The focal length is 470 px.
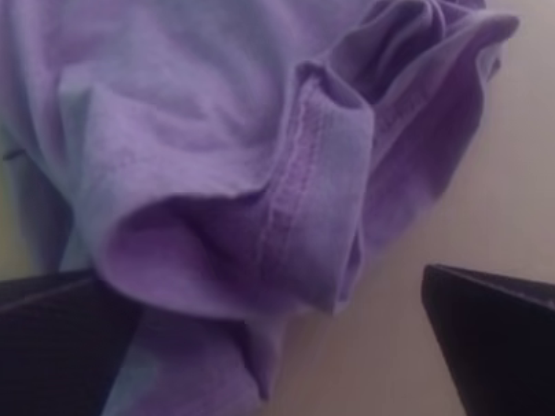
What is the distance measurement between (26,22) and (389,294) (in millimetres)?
186

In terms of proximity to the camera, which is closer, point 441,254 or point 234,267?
point 234,267

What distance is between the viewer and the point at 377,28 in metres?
0.129

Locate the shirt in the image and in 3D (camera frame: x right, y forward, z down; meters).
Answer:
[180, 87], at (-0.029, 0.134, -0.035)

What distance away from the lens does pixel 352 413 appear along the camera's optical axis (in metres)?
0.179

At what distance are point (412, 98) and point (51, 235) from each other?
150mm

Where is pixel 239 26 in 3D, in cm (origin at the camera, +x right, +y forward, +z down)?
(-1.3, 14.5, -5.8)

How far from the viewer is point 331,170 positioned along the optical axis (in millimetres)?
113

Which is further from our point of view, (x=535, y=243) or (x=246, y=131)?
(x=535, y=243)

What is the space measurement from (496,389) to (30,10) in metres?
0.204

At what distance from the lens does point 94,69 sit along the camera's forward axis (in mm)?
145

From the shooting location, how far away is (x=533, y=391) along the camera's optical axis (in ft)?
0.213

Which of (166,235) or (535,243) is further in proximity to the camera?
(535,243)

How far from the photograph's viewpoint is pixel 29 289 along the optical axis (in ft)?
0.224

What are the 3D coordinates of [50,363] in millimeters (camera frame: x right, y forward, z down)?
(-37, 68, 26)

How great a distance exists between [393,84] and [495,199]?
10.3cm

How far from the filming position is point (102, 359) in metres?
0.087

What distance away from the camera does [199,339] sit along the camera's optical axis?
0.415ft
